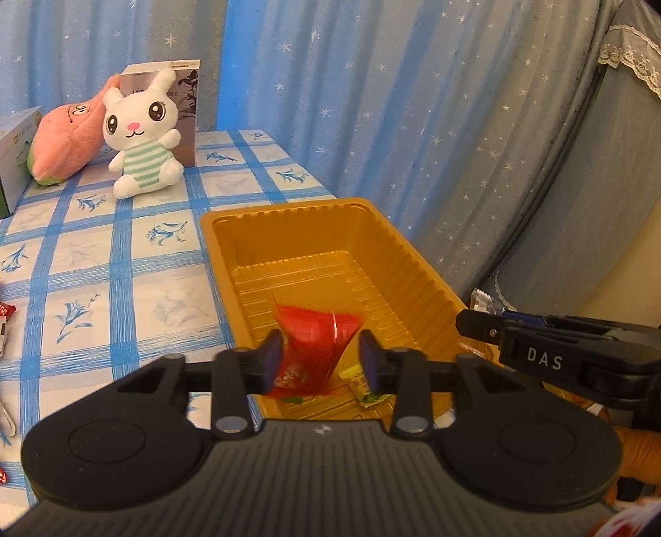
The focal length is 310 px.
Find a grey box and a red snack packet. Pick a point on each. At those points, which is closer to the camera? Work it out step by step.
Grey box: at (181, 103), depth: about 42.1 cm
Red snack packet: at (317, 350), depth: about 14.1 cm
Depths: 14.1 < 42.1
Closer: red snack packet
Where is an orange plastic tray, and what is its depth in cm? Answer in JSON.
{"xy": [413, 256], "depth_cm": 33.4}
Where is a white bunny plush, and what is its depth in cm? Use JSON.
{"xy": [142, 135], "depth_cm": 36.4}
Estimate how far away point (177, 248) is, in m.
0.354
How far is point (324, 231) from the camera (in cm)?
39.0
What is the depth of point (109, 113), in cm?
34.4
